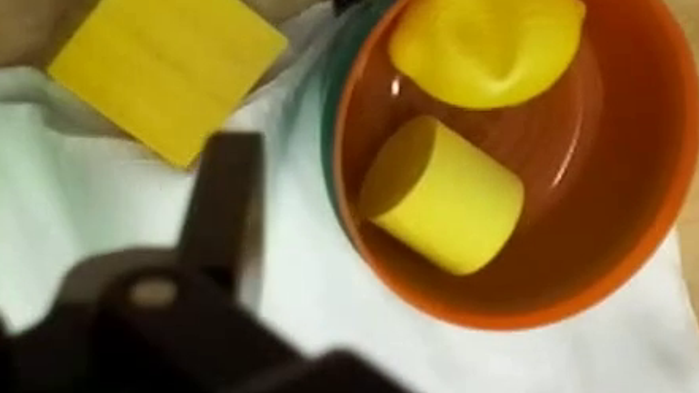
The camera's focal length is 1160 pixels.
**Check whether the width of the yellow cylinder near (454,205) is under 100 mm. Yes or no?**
Yes.

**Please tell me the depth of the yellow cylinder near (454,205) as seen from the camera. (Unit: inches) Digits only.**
14.2

